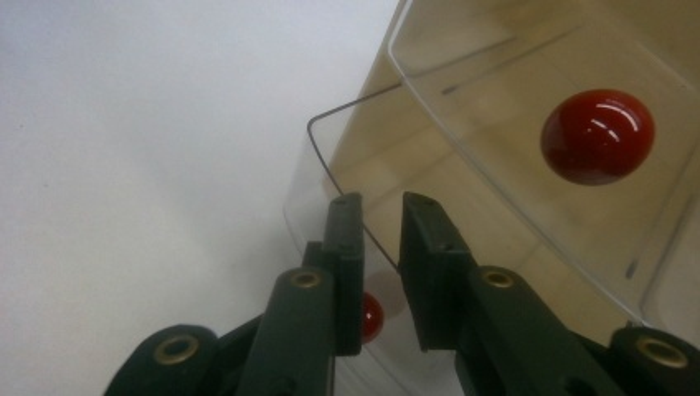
How far away from the viewer does the point at (x=472, y=241) sit?
Answer:
8.0 inches
Which of the two, the point at (x=197, y=96) or the bigger knob at (x=596, y=136), is further from the camera?
Answer:
The point at (x=197, y=96)
Say which is more distant from the camera: the point at (x=344, y=368) or the point at (x=248, y=150).
Answer:
The point at (x=248, y=150)
What depth does the camera see the point at (x=28, y=378) at?
Answer:
5.1 inches
